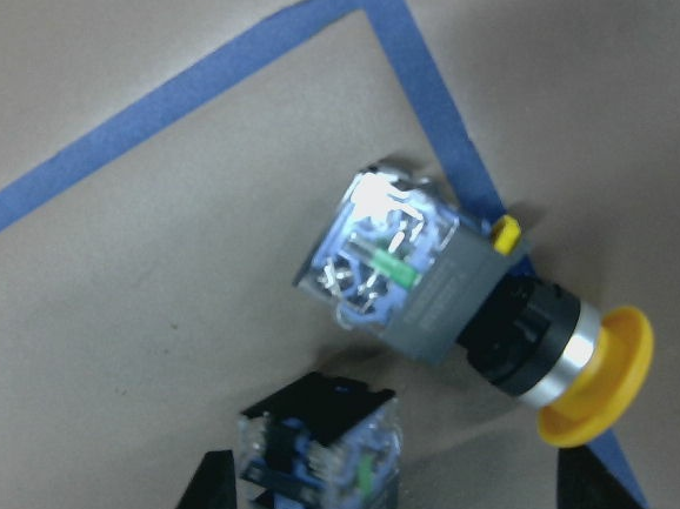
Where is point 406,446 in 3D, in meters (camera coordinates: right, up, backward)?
(0.021, -0.061, -0.171)

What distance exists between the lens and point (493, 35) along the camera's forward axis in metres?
0.135

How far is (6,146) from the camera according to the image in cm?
16.5

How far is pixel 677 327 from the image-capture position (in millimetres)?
147

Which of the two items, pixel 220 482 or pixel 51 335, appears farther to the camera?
pixel 51 335

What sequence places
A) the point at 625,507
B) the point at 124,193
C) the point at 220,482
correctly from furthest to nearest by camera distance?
the point at 124,193 → the point at 220,482 → the point at 625,507

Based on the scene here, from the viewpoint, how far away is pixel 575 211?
0.470 feet

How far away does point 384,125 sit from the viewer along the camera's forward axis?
14.6 centimetres

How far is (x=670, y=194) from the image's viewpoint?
138 mm

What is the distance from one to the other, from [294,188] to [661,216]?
0.321ft

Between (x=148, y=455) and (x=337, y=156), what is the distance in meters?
0.123

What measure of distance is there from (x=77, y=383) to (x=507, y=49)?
0.169 metres

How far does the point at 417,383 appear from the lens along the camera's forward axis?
0.165 m

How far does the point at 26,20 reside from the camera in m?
0.154

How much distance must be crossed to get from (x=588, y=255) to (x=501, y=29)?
0.207 ft

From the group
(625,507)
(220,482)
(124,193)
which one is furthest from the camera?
(124,193)

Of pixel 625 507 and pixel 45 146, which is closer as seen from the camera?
pixel 625 507

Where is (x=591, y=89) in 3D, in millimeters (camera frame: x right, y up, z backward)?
(62, 41, -135)

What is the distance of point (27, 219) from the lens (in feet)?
0.561

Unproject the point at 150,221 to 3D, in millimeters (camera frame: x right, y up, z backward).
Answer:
(-57, 10, -164)

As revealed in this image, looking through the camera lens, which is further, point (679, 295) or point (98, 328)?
point (98, 328)

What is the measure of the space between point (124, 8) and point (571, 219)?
13.2 centimetres
